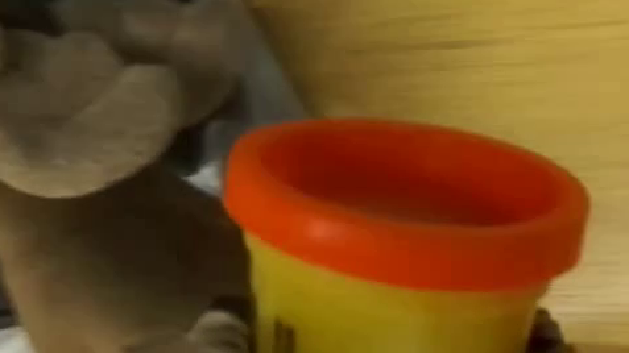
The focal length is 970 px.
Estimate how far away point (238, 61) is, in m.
0.25
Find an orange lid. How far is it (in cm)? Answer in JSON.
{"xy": [455, 232], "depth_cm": 11.6}
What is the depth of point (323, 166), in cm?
15.1
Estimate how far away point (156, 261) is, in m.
0.23
